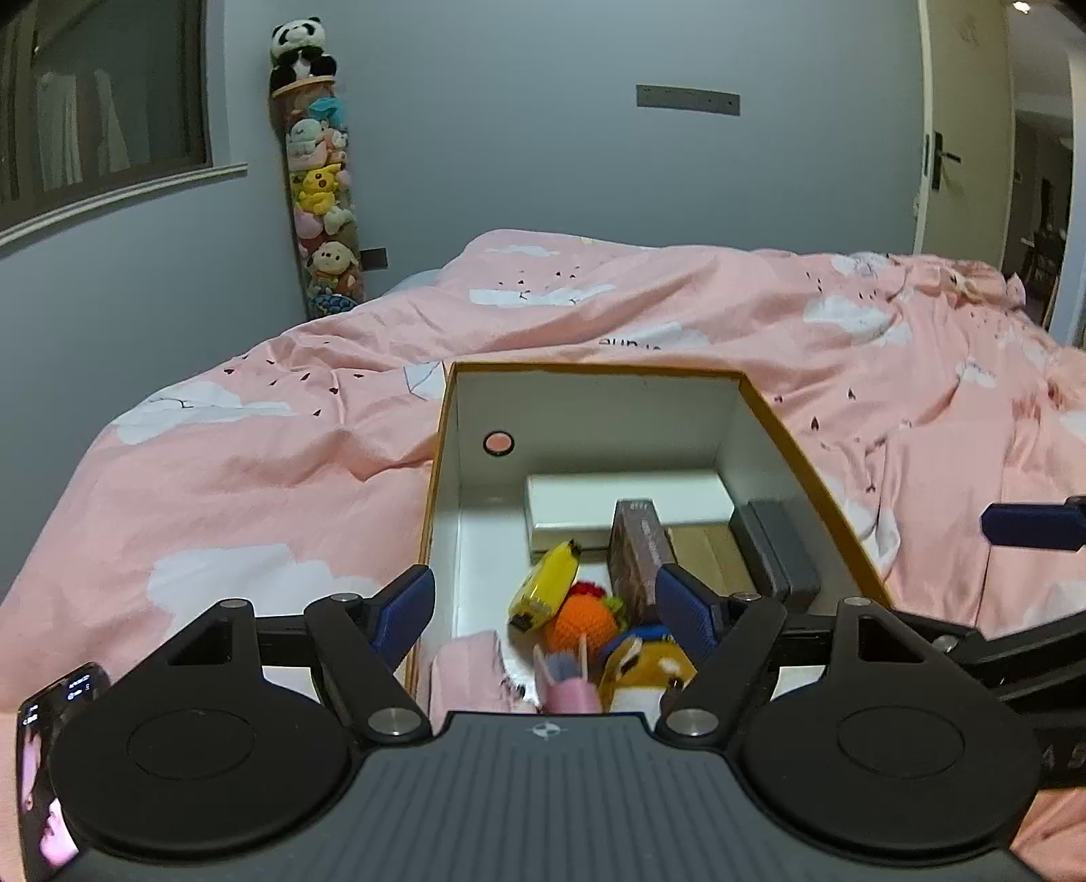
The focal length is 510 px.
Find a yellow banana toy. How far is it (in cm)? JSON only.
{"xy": [550, 587], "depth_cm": 28.4}
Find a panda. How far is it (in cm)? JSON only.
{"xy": [302, 50], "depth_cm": 128.1}
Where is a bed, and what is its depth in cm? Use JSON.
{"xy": [271, 462], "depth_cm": 31.1}
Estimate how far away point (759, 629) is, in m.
0.08
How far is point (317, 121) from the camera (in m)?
1.45
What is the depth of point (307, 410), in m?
0.44
